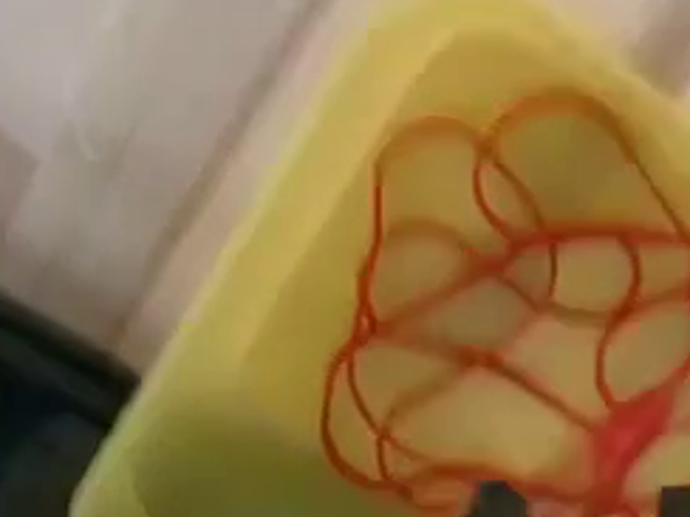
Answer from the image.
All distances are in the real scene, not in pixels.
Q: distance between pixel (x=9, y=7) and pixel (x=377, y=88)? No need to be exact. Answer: About 8 cm.
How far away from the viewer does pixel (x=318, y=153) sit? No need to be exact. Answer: About 21 cm.
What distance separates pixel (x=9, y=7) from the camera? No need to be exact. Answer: About 21 cm.
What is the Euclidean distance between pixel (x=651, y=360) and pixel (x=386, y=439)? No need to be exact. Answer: About 7 cm.
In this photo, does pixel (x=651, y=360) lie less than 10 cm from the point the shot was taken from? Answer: No.
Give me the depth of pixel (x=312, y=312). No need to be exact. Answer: About 22 cm.
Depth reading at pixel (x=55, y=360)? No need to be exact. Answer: About 22 cm.
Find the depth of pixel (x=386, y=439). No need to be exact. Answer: About 22 cm.
